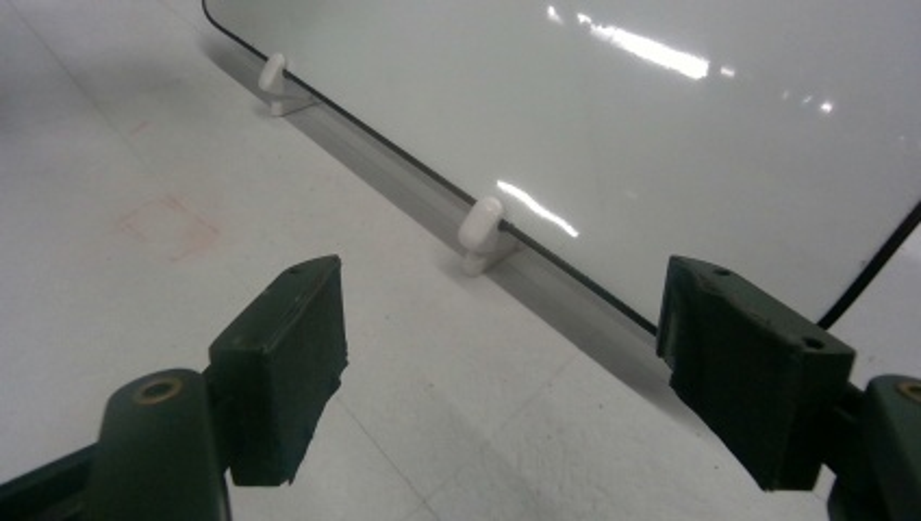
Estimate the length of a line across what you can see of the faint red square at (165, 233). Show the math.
Physical span ~ 2.7 cm
Endpoints: (153, 250), (186, 206)
Span in pixels = sqrt((186 - 153)**2 + (250 - 206)**2) = 55 px
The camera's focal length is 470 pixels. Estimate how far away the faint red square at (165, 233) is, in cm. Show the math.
Depth = focal length * physical span / span in pixels = 470 * 2.7 / 55 = 23.1 cm
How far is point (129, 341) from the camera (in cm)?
17.9
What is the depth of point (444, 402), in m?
0.168
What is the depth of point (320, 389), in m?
0.085
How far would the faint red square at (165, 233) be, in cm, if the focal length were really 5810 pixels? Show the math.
Depth = focal length * physical span / span in pixels = 5810 * 2.7 / 55 = 285.2 cm
